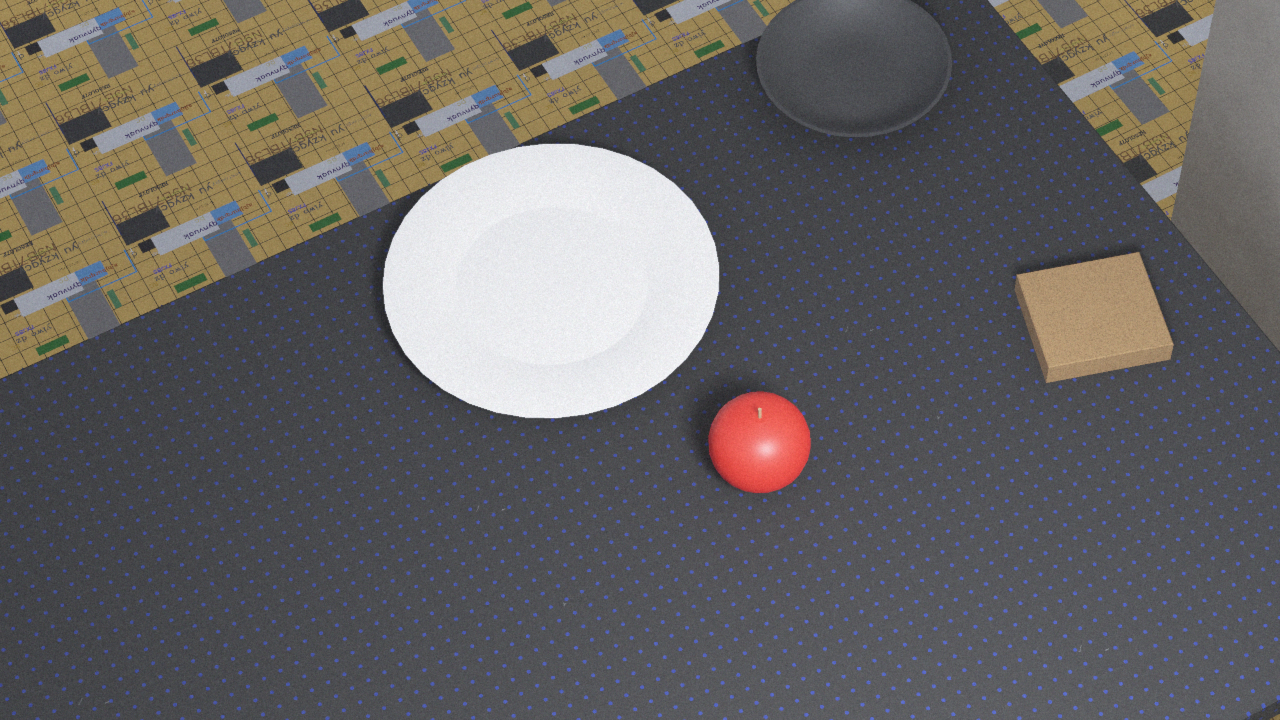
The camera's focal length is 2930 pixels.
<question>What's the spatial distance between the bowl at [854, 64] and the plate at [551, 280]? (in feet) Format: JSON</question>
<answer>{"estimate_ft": 1.0}</answer>
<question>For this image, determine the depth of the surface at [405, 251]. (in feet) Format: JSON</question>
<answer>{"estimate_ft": 7.3}</answer>
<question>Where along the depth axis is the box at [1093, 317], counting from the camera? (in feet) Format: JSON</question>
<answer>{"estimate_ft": 7.1}</answer>
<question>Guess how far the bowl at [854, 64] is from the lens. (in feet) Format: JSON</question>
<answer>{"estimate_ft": 7.7}</answer>
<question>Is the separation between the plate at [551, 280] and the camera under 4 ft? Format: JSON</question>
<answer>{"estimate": false}</answer>
